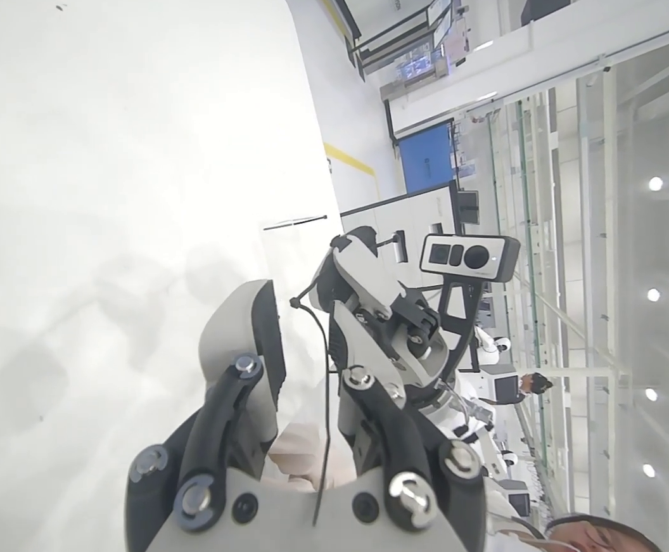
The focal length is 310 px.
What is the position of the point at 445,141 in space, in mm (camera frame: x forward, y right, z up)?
(4071, 1418, 1736)

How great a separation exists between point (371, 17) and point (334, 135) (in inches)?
58.69

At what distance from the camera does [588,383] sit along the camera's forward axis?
4.00 meters

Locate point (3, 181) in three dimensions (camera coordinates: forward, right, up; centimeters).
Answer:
(12.9, -16.5, 4.8)

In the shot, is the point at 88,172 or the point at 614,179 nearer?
the point at 88,172

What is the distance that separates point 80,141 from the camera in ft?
0.55

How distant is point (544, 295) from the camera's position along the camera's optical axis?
444.3cm

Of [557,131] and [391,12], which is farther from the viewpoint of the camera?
[557,131]

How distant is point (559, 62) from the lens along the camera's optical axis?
10.074 ft

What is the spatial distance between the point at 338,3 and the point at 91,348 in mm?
3403

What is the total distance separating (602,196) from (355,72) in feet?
10.64

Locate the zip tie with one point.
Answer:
(328, 416)

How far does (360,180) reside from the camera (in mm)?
2730

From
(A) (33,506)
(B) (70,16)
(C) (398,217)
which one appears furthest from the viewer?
(C) (398,217)

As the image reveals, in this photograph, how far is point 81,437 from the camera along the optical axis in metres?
0.13

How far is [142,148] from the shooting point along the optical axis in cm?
20.7

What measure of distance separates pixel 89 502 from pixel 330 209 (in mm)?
474

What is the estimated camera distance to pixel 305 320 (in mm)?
374
